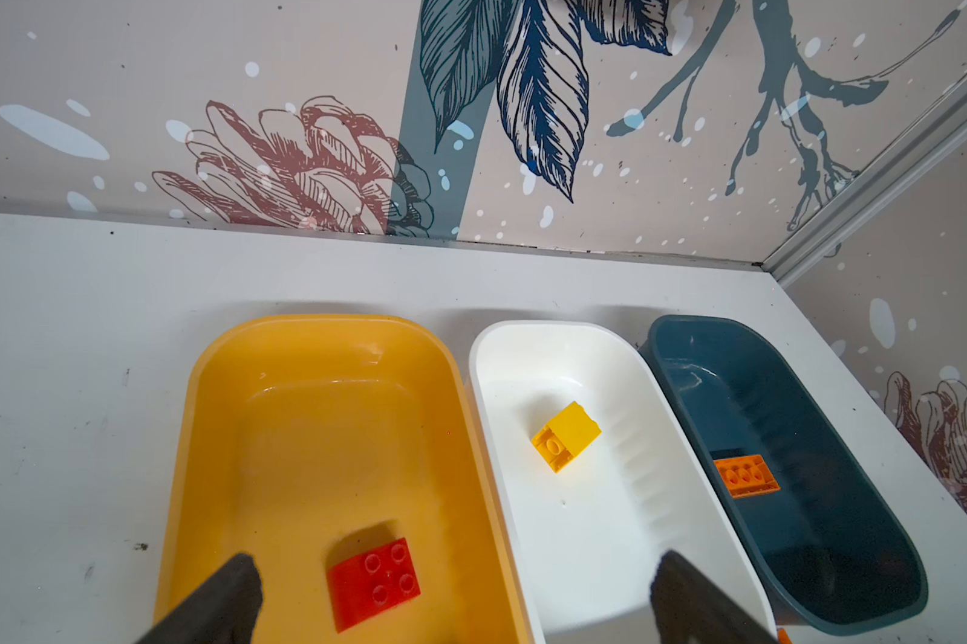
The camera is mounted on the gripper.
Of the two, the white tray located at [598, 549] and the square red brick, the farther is the white tray.
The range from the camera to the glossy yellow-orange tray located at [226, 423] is 26.8 cm.
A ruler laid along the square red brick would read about 4.9 cm.
